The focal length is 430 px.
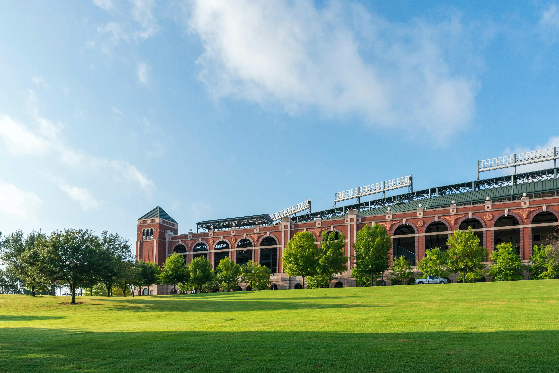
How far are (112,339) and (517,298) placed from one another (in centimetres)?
2734

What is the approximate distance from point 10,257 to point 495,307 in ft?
173

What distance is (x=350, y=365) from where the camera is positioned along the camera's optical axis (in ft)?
37.6

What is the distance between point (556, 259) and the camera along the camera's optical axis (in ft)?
204

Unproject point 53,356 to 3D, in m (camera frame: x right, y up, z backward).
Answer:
(-7.34, -5.51, -14.01)

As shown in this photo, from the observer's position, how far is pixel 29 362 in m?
13.2

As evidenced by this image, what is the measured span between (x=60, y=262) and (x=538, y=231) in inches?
3099

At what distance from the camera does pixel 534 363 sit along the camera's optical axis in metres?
10.7

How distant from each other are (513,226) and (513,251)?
904 cm

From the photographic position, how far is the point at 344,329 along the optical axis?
1728 cm

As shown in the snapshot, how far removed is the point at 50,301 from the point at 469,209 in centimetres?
6795

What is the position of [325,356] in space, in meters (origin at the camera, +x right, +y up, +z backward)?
(1.33, -4.93, -12.52)

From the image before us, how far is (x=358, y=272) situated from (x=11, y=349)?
55.7m

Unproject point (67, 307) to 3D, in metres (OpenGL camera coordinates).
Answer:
(-20.82, -11.82, -42.31)

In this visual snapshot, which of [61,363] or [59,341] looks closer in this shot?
[61,363]

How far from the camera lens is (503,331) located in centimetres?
1548

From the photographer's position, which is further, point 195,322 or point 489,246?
point 489,246

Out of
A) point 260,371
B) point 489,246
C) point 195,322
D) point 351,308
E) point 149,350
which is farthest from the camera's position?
point 489,246

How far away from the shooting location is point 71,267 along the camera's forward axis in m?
44.9

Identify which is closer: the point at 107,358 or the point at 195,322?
the point at 107,358

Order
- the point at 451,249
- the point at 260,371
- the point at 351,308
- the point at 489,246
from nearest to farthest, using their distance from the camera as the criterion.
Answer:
the point at 260,371
the point at 351,308
the point at 451,249
the point at 489,246

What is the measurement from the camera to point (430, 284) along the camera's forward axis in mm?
54719

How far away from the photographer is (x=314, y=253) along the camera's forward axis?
222ft
